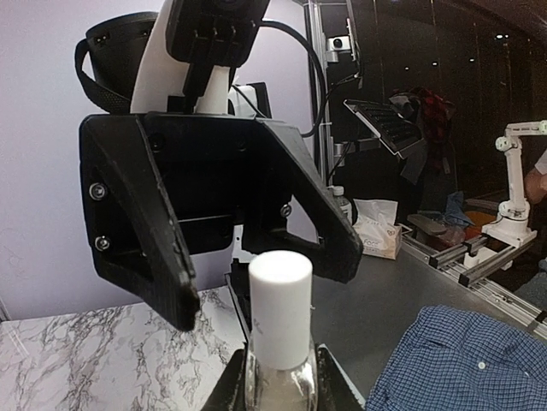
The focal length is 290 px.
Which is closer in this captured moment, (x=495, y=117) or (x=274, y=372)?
(x=274, y=372)

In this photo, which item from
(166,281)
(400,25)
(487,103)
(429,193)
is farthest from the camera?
(487,103)

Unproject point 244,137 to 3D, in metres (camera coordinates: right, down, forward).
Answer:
(-0.016, -0.035, 0.136)

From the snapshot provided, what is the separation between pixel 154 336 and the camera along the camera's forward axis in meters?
0.52

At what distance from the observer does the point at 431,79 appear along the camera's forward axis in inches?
95.91

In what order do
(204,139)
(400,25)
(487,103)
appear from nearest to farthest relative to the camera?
(204,139)
(400,25)
(487,103)

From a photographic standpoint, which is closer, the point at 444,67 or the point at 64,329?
the point at 64,329

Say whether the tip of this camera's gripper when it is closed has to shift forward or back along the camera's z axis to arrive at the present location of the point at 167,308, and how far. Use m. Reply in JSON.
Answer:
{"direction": "back", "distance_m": 0.028}

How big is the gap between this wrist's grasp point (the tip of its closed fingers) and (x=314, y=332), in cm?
46.7

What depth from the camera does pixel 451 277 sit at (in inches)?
24.15

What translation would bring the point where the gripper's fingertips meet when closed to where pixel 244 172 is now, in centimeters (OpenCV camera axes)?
(-1.9, -7.3, 5.2)

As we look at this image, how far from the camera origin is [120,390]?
38.1cm

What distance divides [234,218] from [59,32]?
71.8 centimetres

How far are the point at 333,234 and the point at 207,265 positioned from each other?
67.6 centimetres

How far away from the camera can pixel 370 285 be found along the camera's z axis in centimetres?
64.2

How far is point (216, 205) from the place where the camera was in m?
0.14

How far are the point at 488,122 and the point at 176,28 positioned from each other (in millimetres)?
3783

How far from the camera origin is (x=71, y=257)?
0.61m

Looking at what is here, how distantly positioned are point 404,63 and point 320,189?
9.388 ft

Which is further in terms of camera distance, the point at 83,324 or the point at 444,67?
the point at 444,67

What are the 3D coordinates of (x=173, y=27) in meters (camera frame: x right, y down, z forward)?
(-0.043, -0.075, 0.096)

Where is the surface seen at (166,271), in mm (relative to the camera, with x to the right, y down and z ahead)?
(-26, 14, 61)

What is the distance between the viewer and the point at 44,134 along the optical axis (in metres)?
0.51

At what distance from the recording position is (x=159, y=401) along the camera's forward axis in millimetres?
368

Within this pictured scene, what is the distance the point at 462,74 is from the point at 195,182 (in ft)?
11.65

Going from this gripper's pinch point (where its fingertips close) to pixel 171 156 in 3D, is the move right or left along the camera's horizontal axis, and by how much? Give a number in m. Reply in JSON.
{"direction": "left", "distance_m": 0.048}

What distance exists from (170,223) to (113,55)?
15.0cm
